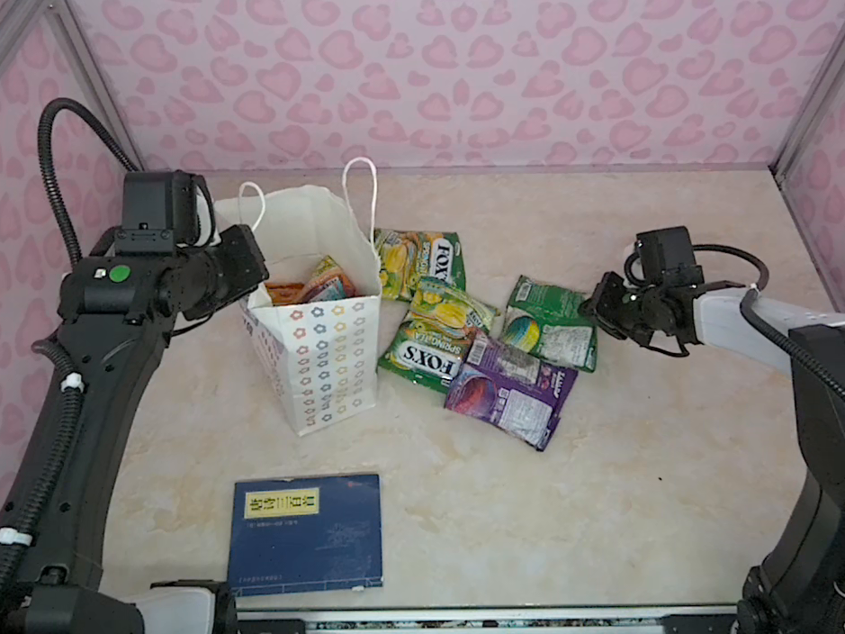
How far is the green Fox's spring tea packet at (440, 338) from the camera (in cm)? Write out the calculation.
Real size ≈ 15.7 cm
Opposite edges: (418, 386), (461, 289)
Size in pixels = √((461 - 418)² + (386 - 289)²) = 106 px
Focal length ≈ 670 px
Distance = focal length × real size / size in pixels = 670 × 15.7 / 106 = 99.2 cm
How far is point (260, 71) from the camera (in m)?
1.099
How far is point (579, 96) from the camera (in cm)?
115.4
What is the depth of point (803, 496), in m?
0.597
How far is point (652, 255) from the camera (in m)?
0.826
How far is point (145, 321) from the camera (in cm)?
49.7
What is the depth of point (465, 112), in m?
1.166
